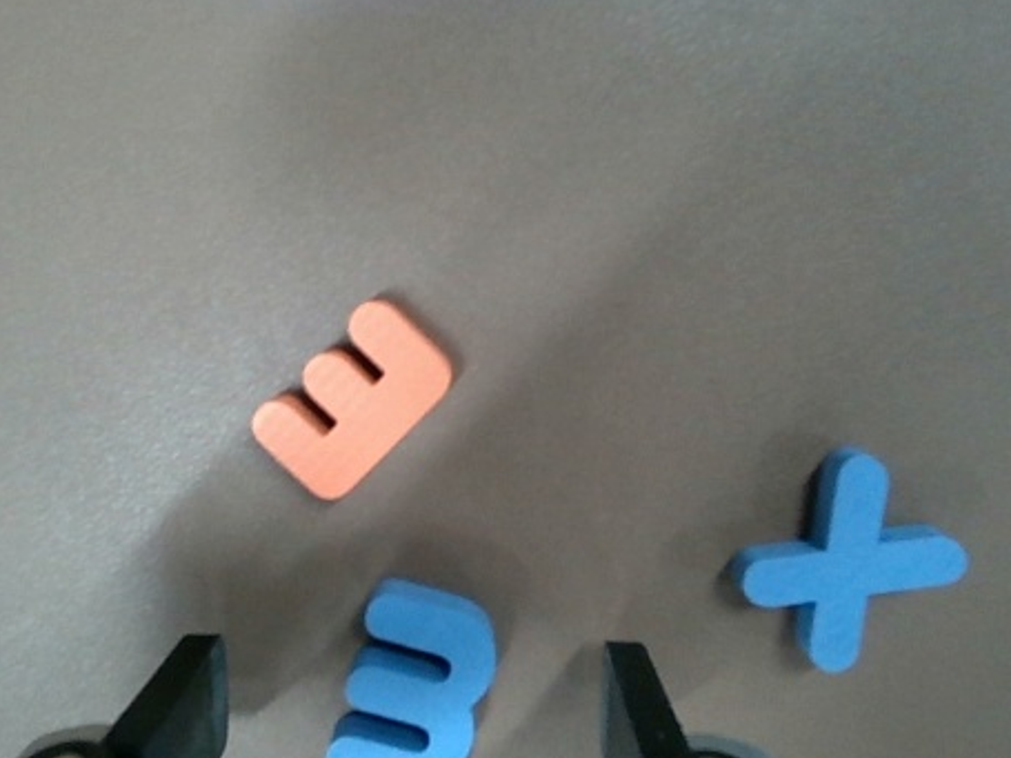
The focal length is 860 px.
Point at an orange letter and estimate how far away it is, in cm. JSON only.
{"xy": [374, 410], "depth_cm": 14.4}
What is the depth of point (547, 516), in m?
0.154
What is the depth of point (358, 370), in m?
0.144
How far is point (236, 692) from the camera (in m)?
0.159
